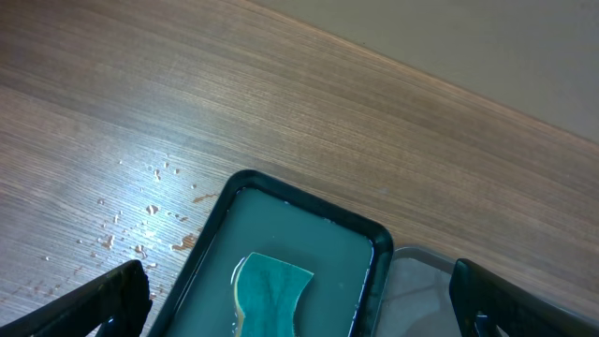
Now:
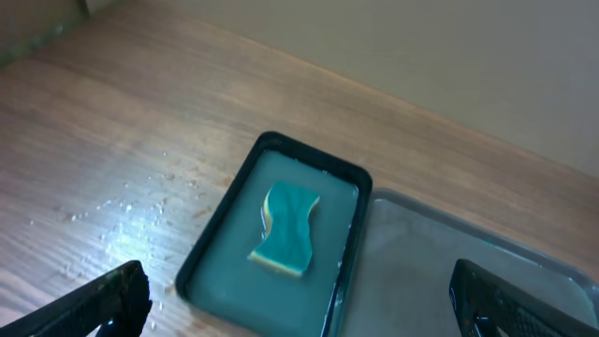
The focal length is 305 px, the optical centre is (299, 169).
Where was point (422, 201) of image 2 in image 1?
[465, 255]
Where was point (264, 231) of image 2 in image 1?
[236, 323]
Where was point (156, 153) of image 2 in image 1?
[89, 203]
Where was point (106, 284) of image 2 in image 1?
on the gripper
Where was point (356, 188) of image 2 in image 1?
[371, 246]
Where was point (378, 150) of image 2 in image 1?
[408, 172]
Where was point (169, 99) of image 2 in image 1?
[110, 108]
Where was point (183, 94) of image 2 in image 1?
[130, 97]
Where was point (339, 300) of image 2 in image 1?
out of view
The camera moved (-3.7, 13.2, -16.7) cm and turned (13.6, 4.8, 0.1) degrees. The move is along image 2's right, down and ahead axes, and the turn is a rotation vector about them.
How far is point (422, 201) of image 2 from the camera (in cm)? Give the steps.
Match in image 1: (465, 255)
Lens distortion: small
Without the rotation = (465, 255) rotated by (-13.6, -4.8, -0.1) degrees = (448, 334)
Shift in y = 334 - 201 = 133 px
Pixels from centre = 334 - 169 = 165 px
Depth = (focal length * move down - pixels from centre * move ahead) / shift = (305 * 13.2 - 165 * (-16.7)) / 133 = (4026 - (-2755.5)) / 133 = 6781.5 / 133 = 51.0 cm
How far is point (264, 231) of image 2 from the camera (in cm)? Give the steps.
Match in image 1: (236, 323)
Lens distortion: small
Without the rotation = (236, 323) rotated by (-13.6, -4.8, -0.1) degrees = (195, 434)
Shift in y = 434 - 231 = 203 px
Pixels from centre = 434 - 169 = 265 px
Depth = (focal length * move down - pixels from centre * move ahead) / shift = (305 * 13.2 - 265 * (-16.7)) / 203 = (4026 - (-4425.5)) / 203 = 8451.5 / 203 = 41.6 cm
